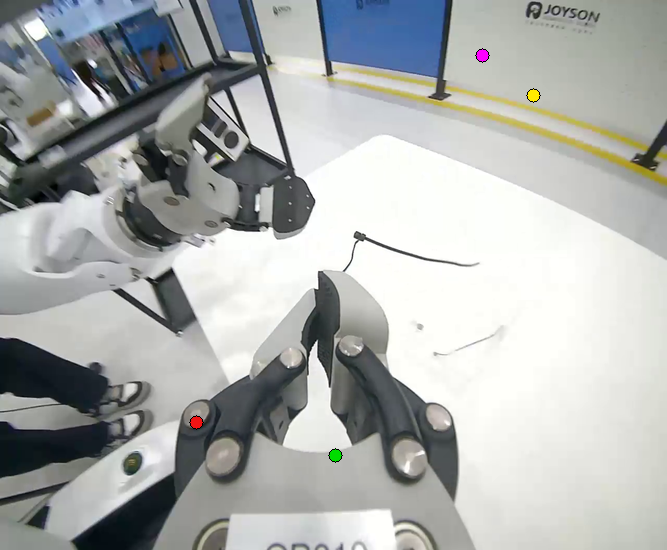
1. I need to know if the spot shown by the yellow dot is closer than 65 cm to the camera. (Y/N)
N
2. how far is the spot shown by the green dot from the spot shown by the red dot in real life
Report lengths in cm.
approximately 3.9 cm
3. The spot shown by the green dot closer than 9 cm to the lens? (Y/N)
Y
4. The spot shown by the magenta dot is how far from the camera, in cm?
approximately 157.2 cm
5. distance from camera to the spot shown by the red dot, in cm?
approximately 7.0 cm
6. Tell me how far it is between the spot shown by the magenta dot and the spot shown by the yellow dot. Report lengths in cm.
approximately 45.3 cm
